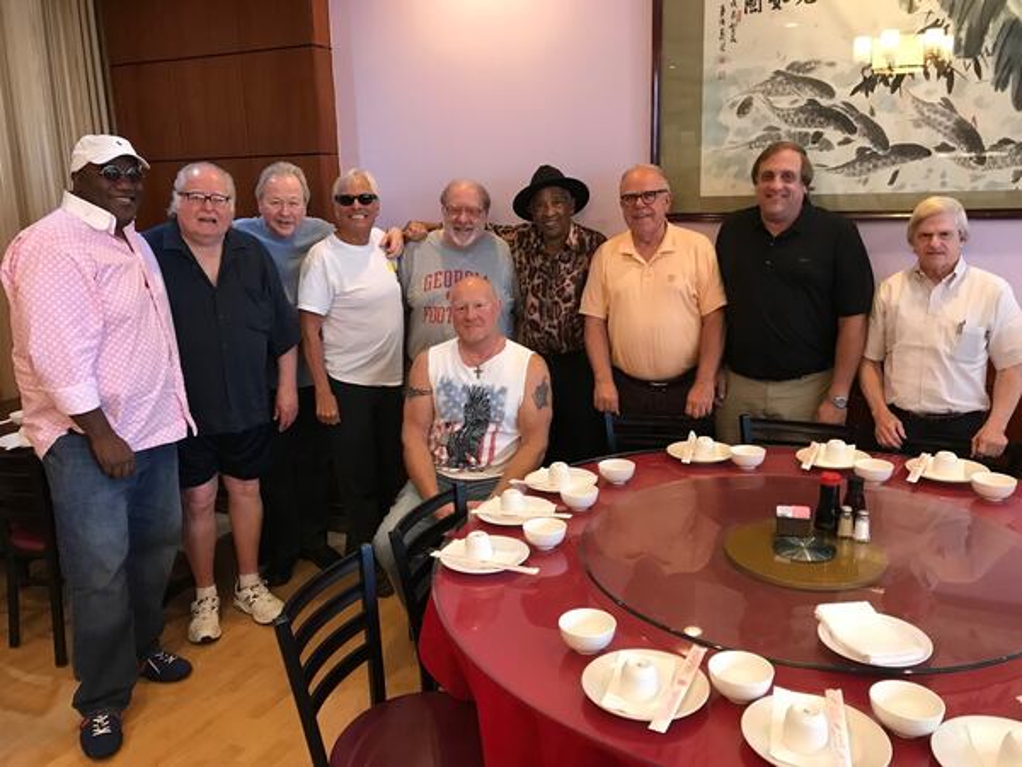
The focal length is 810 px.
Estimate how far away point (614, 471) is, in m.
2.152
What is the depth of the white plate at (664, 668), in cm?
125.9
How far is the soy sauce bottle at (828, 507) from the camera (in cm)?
182.9
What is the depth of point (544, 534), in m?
1.747
